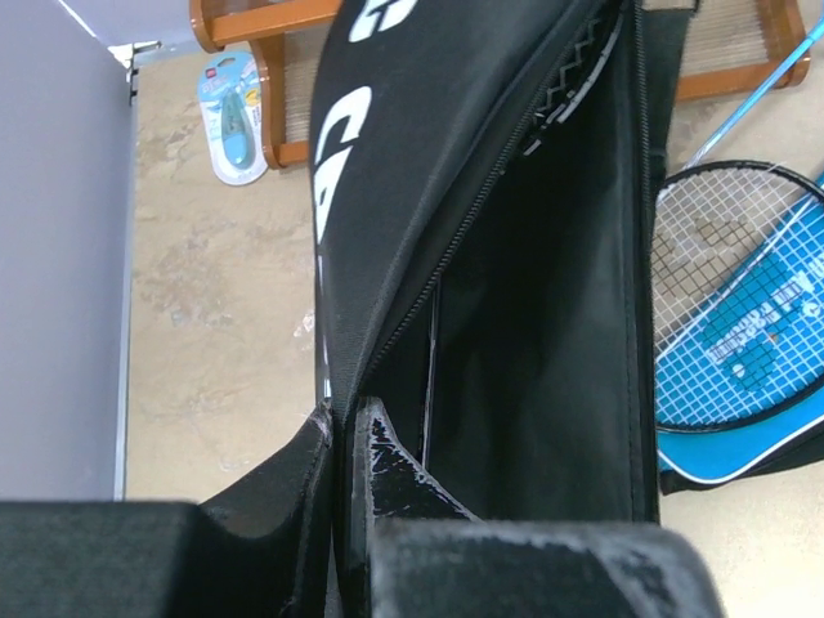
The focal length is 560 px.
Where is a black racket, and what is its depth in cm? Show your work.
Location: (761, 267)
Endpoints: (786, 169), (792, 403)
Size in the image = √((792 − 786)² + (403 − 169)²) = 234 px
Actual size ≈ 18.7 cm
Distance from the camera = focal length × actual size / size in the image = 560 × 18.7 / 234 = 44.8 cm
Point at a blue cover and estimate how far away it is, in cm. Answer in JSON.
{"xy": [712, 457], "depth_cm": 42.9}
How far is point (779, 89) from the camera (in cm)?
49.2
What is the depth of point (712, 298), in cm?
45.3
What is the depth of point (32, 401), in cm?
51.3
